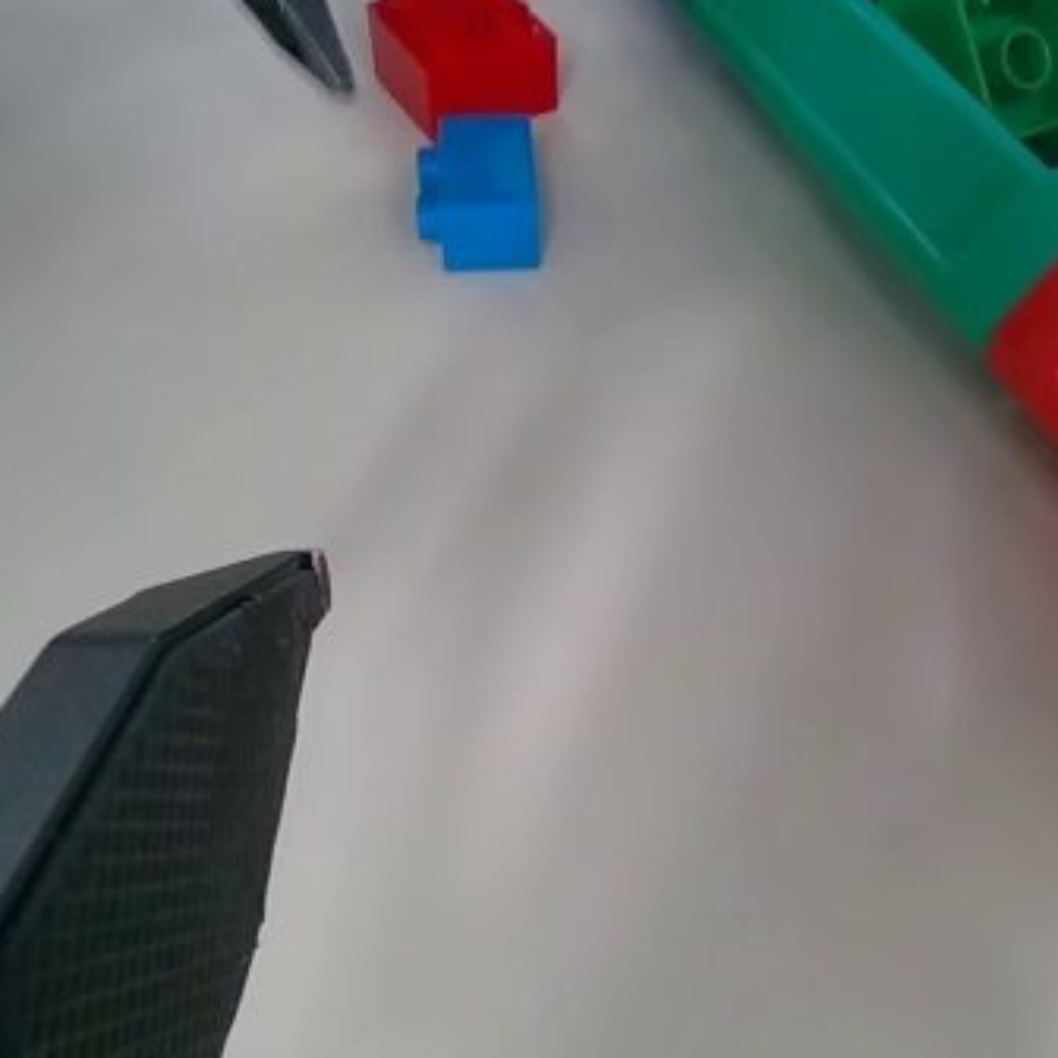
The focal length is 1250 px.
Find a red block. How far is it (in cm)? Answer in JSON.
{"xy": [458, 48], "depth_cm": 26.1}
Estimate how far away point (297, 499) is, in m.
0.216
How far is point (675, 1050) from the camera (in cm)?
15.9
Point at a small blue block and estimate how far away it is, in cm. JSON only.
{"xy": [480, 177], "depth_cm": 24.1}
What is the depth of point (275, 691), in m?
0.091
